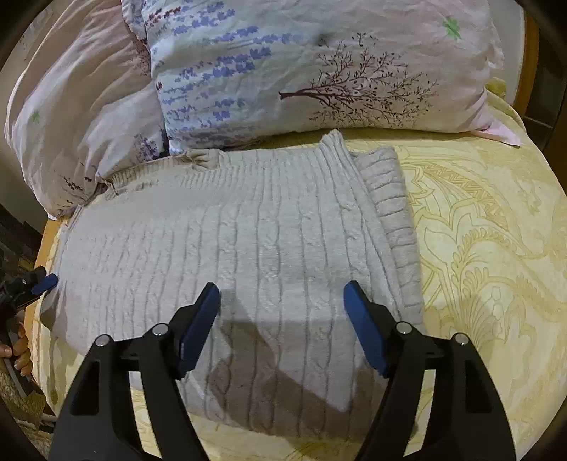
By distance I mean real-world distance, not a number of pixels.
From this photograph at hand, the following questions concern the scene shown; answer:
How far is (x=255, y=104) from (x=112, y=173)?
0.228 meters

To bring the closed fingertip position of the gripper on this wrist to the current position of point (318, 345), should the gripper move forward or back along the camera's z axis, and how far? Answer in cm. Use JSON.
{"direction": "back", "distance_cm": 2.8}

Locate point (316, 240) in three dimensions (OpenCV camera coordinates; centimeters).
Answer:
(2.0, 0.5, 13.0)

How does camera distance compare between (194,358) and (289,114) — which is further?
(289,114)

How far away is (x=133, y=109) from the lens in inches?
7.27

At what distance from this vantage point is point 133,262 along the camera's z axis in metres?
0.147

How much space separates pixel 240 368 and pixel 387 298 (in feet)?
0.282

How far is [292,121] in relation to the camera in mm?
179

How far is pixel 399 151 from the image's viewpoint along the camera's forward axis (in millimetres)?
172

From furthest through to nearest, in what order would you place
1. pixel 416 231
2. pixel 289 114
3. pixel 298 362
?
pixel 289 114 > pixel 416 231 > pixel 298 362

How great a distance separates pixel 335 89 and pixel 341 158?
6.0cm

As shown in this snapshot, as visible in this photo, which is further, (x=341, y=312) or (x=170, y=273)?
(x=170, y=273)

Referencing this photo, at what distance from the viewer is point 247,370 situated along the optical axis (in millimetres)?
99

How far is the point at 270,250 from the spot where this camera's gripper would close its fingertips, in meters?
0.027

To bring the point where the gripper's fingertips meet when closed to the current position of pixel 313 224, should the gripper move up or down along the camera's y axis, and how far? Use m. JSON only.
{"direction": "up", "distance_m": 0.041}

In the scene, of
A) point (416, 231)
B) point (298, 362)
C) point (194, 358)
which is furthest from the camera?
point (416, 231)

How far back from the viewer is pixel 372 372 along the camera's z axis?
0.087 meters

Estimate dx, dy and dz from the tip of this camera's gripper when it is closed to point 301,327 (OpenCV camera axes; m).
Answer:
(0.009, 0.014, -0.022)

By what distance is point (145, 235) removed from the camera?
16.2cm

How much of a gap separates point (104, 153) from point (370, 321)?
1.101 feet

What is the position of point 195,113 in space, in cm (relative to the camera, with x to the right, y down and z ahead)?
(-8.3, -11.2, 17.2)

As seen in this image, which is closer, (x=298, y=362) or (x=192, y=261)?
(x=298, y=362)

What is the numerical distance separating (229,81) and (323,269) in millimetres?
164

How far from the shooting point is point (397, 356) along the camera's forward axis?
0.060 m

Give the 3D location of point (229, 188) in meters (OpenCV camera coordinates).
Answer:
(-0.045, -0.037, 0.179)

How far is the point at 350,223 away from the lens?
0.420 ft

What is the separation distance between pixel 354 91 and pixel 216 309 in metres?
0.185
